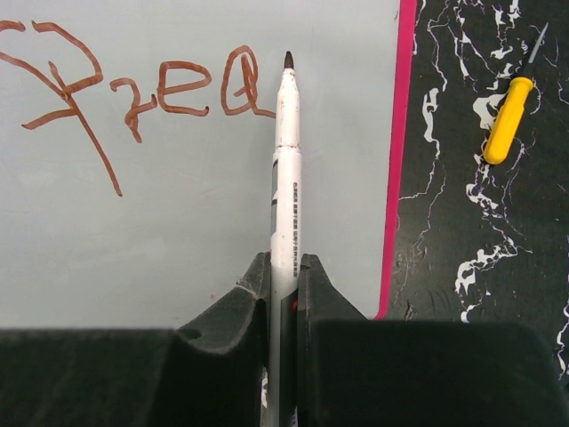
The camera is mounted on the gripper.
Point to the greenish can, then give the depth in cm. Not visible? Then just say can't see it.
can't see it

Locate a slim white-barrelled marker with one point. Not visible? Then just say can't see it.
<287, 169>

